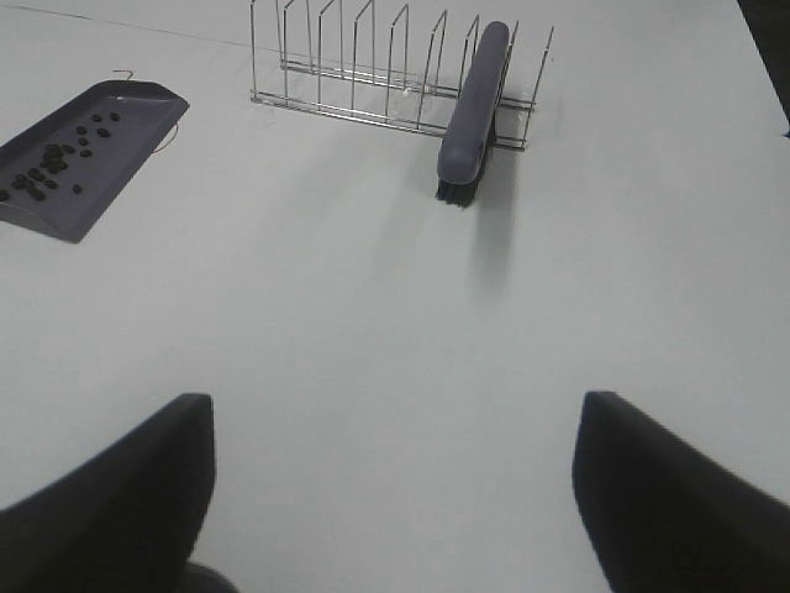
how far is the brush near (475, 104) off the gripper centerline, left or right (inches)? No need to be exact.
That's 3 inches right.
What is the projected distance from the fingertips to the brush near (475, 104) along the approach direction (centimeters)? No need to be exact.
That'd be 39 centimeters.
